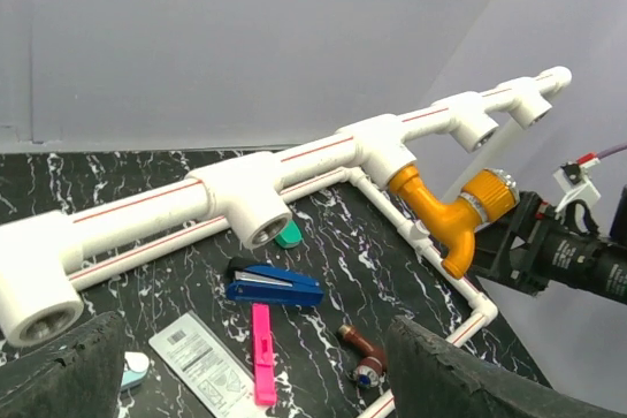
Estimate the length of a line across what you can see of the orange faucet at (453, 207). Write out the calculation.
True span ≈ 6.9 cm
Endpoints: (426, 226), (503, 174)
Span in the image = √((503 − 426)² + (226 − 174)²) = 93 px
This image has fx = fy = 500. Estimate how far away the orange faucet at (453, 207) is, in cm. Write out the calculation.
Distance = focal length × true span / span in the image = 500 × 6.9 / 93 = 37.1 cm
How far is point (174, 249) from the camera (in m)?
0.76
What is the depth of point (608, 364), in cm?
80.8
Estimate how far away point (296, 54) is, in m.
0.87
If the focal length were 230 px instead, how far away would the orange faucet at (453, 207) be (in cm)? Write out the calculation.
Distance = focal length × true span / span in the image = 230 × 6.9 / 93 = 17.1 cm
